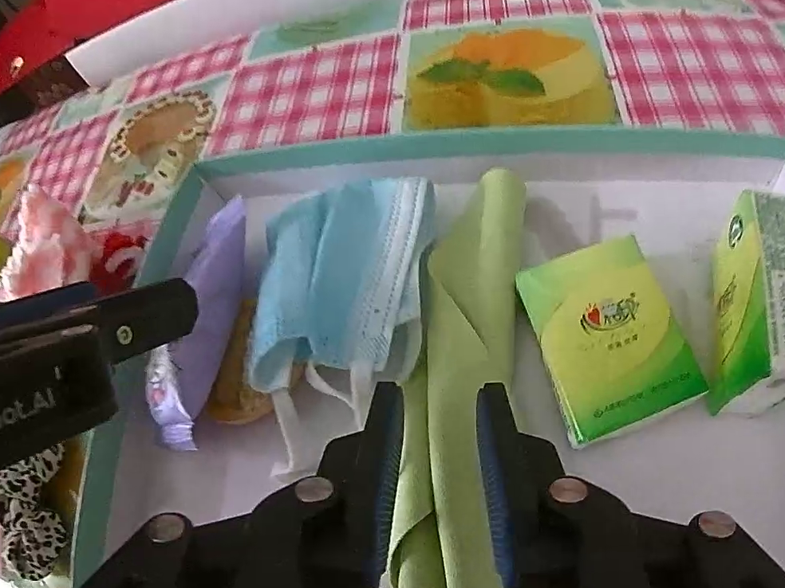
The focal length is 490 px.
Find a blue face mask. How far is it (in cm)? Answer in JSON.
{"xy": [338, 301], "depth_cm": 16.6}
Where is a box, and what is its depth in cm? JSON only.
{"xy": [622, 366], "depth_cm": 14.0}
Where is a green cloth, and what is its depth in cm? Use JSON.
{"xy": [445, 582], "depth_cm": 12.5}
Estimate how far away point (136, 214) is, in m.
0.266
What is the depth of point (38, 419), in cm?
6.6
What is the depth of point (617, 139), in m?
0.185
